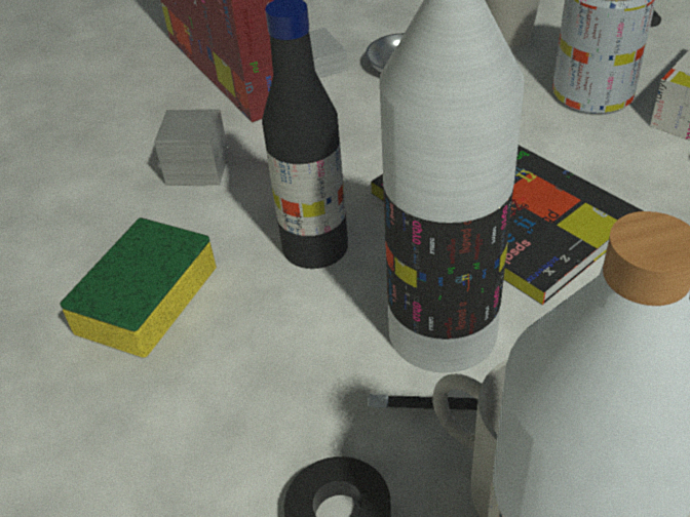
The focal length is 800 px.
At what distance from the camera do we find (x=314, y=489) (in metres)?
0.532

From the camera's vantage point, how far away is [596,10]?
77.0 centimetres

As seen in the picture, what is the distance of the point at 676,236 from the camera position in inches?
10.42

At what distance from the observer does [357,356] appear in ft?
2.082

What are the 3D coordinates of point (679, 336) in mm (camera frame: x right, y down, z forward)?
(116, 27, 273)

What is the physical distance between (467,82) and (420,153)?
2.05 inches

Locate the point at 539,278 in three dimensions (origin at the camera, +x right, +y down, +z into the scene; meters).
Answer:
(0.161, 0.017, 0.661)

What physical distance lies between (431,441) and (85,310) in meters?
0.286

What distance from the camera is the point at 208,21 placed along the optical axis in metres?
0.859

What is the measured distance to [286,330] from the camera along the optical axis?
0.659 m

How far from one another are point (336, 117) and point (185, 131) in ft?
0.686

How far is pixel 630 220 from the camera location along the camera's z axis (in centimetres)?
27.2

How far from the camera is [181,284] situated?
0.667m

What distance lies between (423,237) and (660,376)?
0.262 meters

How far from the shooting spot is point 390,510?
522 mm

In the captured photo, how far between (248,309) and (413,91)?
0.935 feet

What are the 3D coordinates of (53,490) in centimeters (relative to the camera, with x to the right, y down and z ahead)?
(-20.2, 16.1, 56.7)
